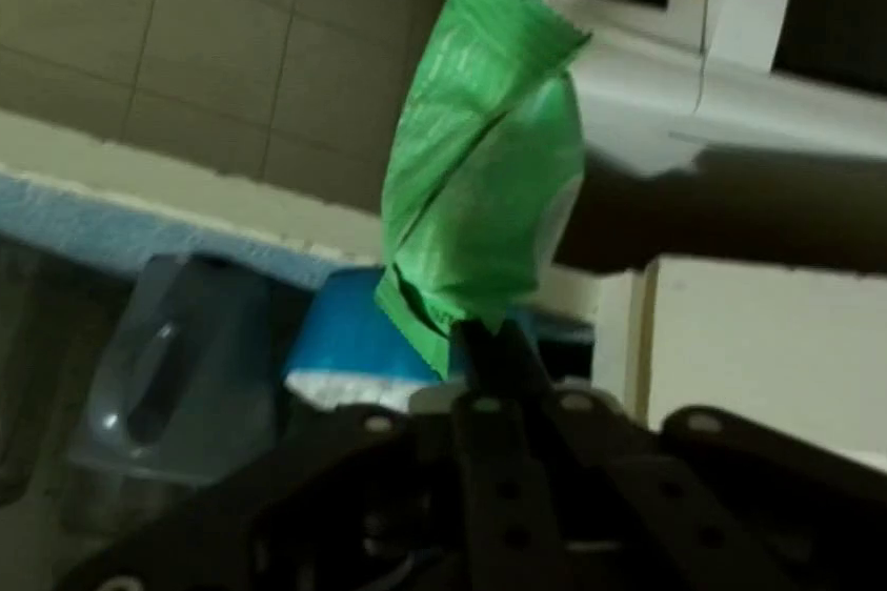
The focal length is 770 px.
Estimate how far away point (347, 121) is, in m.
0.65
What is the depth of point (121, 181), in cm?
28.1
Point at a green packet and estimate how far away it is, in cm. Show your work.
Pixel: (485, 174)
Opposite edges: (395, 138), (572, 203)
Apparent size = √((572 - 395)² + (203 - 138)²) = 189 px
Physical size ≈ 4.0 cm
Distance from the camera = focal length · physical size / apparent size = 770 · 4.0 / 189 = 16.3 cm
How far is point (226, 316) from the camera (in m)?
0.34
